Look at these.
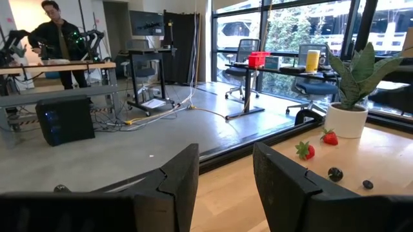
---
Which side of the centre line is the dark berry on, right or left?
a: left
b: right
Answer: b
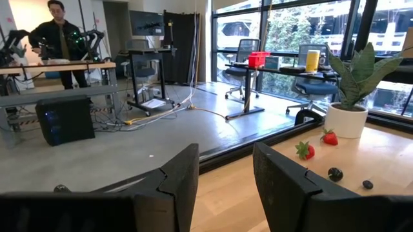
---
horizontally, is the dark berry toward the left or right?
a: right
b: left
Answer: a
